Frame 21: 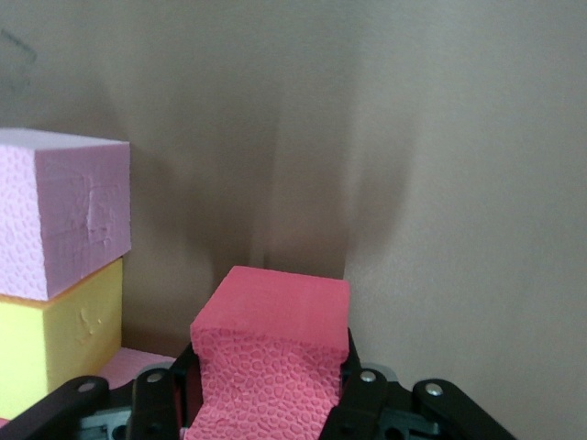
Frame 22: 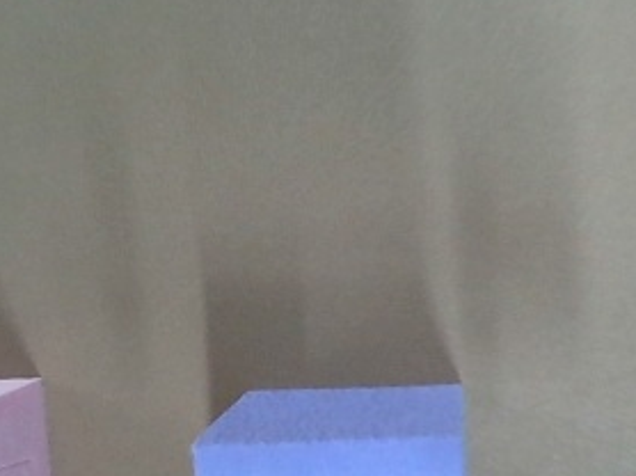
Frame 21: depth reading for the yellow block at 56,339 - 15.3 cm.
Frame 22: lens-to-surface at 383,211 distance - 24.0 cm.
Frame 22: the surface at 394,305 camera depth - 24.0 cm.
